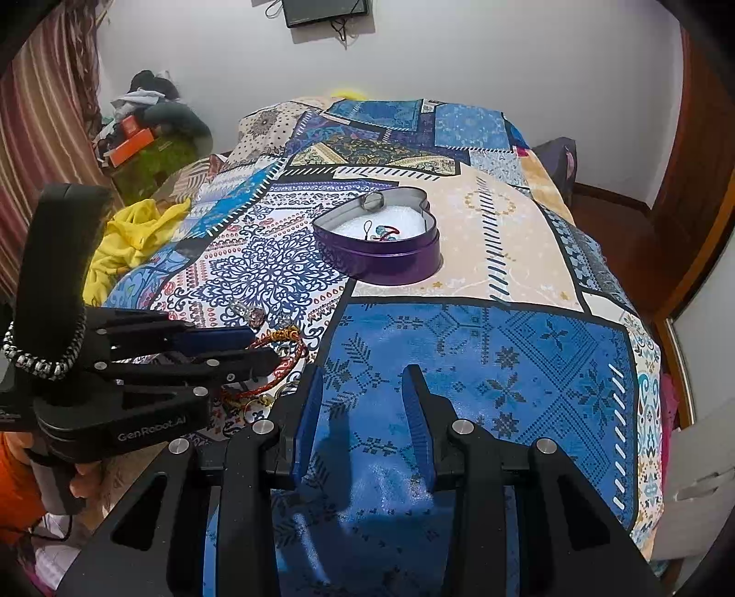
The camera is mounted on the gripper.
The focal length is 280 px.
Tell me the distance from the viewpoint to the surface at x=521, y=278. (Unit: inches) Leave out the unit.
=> 6.8
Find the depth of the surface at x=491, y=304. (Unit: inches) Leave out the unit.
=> 6.4
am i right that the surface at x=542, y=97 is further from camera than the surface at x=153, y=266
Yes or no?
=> Yes.
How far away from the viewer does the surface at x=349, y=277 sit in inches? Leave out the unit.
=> 8.5
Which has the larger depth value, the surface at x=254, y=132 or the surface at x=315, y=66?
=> surface at x=315, y=66
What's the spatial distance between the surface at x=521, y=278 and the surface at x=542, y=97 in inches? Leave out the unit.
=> 60.4
